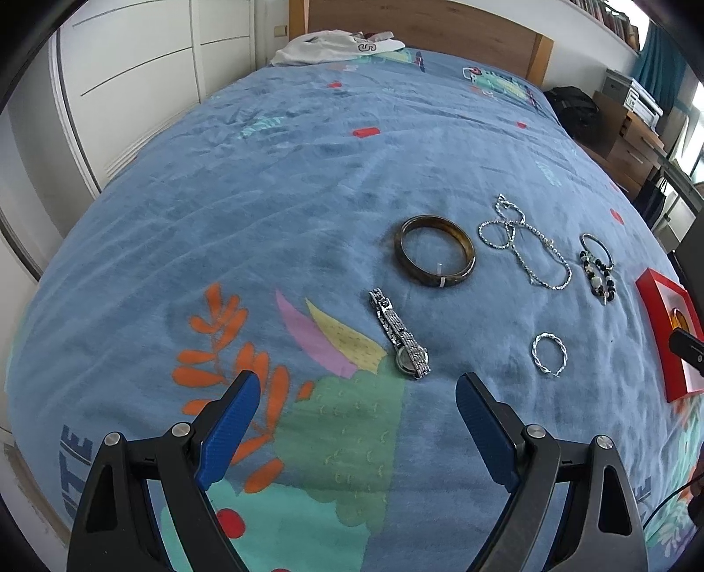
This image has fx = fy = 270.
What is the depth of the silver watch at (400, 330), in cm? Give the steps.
Actual size ≈ 6.5 cm
Edges: (387, 297), (419, 378)
Apparent size = √((419 - 387)² + (378 - 297)²) = 87 px
Depth = focal length · actual size / apparent size = 270 · 6.5 / 87 = 20.2 cm
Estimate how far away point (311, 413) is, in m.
0.16
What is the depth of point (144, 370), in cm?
16.2
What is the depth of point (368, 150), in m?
0.32
